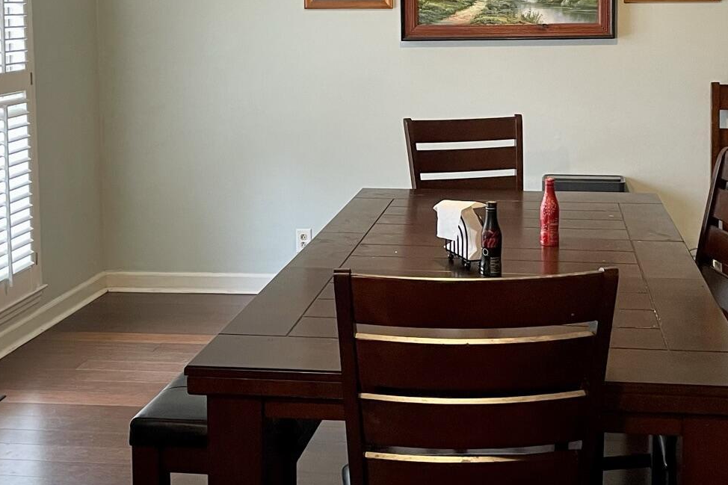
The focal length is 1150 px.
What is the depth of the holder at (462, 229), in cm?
310.7
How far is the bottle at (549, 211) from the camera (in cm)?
318.7
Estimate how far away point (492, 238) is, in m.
2.83
